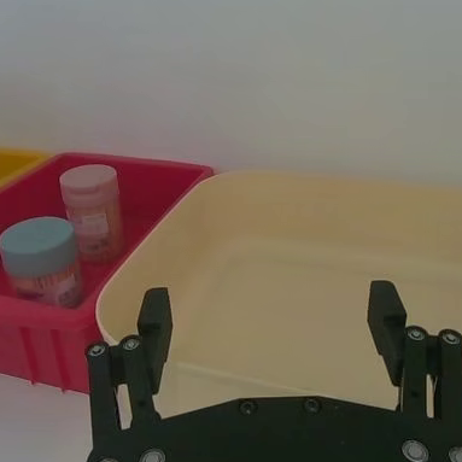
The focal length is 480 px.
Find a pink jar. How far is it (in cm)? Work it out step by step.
Location: (88, 187)
Opposite edges: (86, 166), (102, 261)
Apparent size = sqrt((102 - 86)^2 + (261 - 166)^2) = 96 px
True size: about 8.9 cm
Distance = focal length * true size / apparent size = 480 * 8.9 / 96 = 44.5 cm
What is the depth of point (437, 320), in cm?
37.1
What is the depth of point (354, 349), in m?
0.347
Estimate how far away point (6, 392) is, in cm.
31.2
